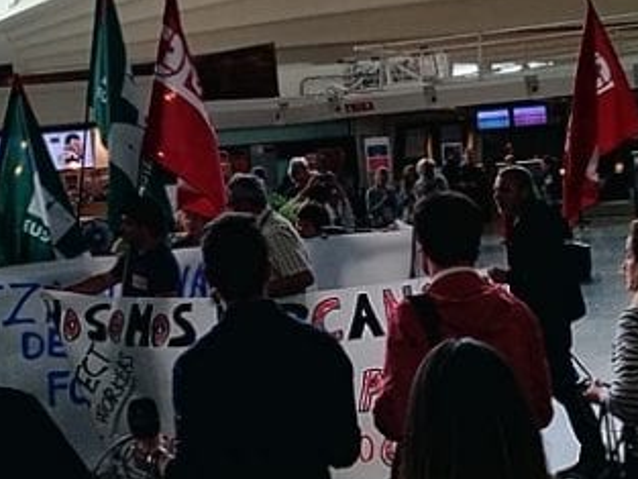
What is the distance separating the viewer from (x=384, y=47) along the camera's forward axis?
3260 centimetres

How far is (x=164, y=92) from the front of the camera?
273 inches

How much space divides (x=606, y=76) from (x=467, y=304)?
547 centimetres

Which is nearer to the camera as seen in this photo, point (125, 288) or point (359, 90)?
point (125, 288)

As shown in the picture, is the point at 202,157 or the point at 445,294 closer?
the point at 445,294

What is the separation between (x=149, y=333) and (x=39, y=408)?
2811mm

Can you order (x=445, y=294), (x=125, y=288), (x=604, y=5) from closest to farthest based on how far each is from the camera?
1. (x=445, y=294)
2. (x=125, y=288)
3. (x=604, y=5)

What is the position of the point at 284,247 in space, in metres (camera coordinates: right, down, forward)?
(-0.18, 0.04, 6.23)

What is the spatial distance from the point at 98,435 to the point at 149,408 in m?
0.53

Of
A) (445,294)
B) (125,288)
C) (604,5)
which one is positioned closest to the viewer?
(445,294)

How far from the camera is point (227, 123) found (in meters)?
29.0

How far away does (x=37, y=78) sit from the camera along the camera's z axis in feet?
88.7

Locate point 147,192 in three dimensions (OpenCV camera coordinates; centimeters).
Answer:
(-102, -28, 710)

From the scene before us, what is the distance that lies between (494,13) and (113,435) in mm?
21667

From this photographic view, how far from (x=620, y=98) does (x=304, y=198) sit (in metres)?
3.16

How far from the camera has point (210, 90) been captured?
26.6 metres

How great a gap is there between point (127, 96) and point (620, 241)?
47.6 feet

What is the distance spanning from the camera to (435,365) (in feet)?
7.81

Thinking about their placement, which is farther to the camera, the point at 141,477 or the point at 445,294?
the point at 141,477

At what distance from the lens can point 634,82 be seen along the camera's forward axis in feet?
88.7

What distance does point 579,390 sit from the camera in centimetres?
602

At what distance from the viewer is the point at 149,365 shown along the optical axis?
19.1ft

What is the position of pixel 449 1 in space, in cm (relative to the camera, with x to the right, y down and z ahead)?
(278, -509, 2533)
